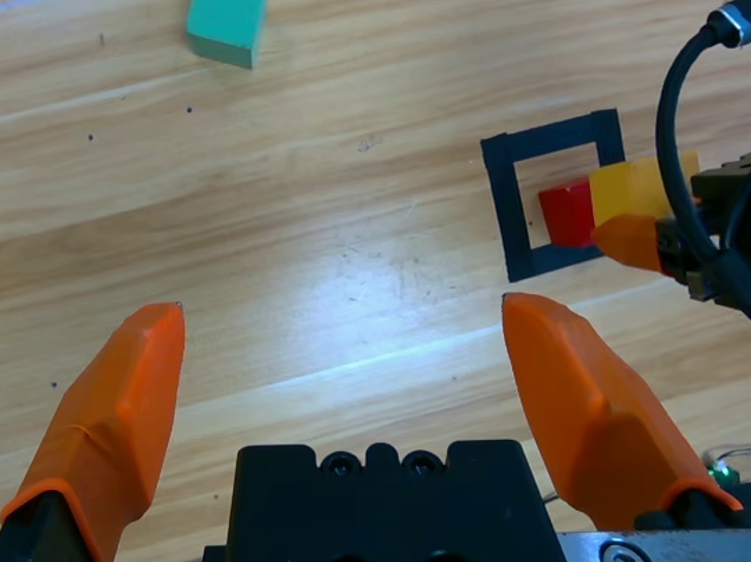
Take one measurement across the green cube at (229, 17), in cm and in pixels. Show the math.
Actual span ≈ 4.2 cm
Endpoints: (191, 9), (263, 24)
Apparent span = √((263 - 191)² + (24 - 9)²) = 74 px
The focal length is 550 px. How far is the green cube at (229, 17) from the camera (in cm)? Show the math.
Distance = focal length × actual span / apparent span = 550 × 4.2 / 74 = 31.2 cm
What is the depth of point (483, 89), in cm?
37.5
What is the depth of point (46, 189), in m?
0.357
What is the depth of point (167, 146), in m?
0.361
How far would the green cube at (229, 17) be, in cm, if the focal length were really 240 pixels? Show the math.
Distance = focal length × actual span / apparent span = 240 × 4.2 / 74 = 13.6 cm
